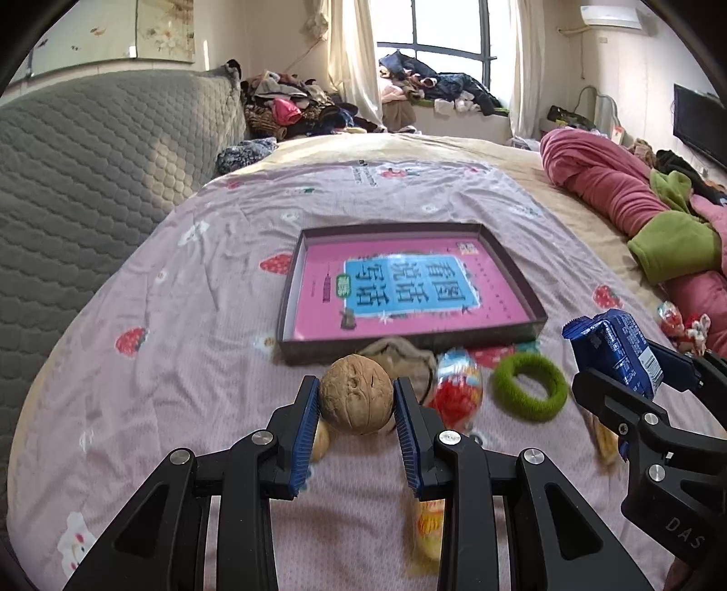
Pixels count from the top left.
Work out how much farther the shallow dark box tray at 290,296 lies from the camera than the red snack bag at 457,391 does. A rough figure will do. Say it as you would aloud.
Fourteen centimetres

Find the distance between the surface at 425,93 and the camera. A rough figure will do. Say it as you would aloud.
Two hundred seven centimetres

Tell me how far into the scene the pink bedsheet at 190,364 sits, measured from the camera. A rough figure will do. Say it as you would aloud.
Twenty-eight centimetres

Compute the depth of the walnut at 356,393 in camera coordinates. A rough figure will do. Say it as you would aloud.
Eleven centimetres

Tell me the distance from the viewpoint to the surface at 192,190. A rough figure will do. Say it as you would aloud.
Eighty-two centimetres

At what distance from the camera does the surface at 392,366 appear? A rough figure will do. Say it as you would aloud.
Twenty-two centimetres

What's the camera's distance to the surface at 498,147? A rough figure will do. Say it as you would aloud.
One hundred twenty centimetres

